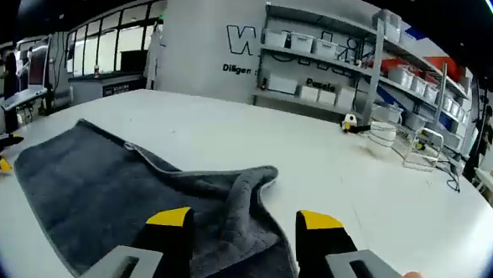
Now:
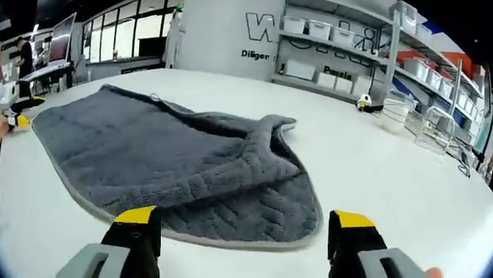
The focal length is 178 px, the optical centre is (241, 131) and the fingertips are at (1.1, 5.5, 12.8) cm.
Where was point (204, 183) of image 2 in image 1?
[191, 270]
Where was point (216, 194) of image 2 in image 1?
out of view
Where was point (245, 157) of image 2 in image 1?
[225, 236]
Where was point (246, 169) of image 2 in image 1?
[227, 252]
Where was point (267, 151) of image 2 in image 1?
[246, 221]
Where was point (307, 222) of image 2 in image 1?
out of view
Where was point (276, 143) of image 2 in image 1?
[255, 207]
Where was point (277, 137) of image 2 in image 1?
[257, 201]
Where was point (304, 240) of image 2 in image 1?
out of view
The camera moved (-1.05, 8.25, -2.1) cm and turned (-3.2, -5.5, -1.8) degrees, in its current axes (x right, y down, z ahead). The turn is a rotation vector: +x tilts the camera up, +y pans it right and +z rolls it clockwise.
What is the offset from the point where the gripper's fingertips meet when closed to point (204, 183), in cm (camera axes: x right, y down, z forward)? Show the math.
In image 1: (191, 270)
Lens distortion: too large to triangulate
Depth ≈ 16.1 cm
Right of the camera ≈ -3.4 cm
Down from the camera ≈ 5.0 cm
Offset = (right, down, depth) - fingertips = (-3.4, 5.0, 16.1) - (1.1, 5.5, 12.8) = (-4.5, -0.5, 3.3) cm
Is that point where the fingertips would close? no
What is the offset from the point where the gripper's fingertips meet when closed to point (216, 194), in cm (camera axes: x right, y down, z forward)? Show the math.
In image 1: out of view, so can't triangulate
Depth ≈ 17.8 cm
Right of the camera ≈ -2.6 cm
Down from the camera ≈ 6.7 cm
Offset = (right, down, depth) - fingertips = (-2.6, 6.7, 17.8) - (1.1, 5.5, 12.8) = (-3.7, 1.2, 5.0) cm
Is that point where the fingertips would close? no
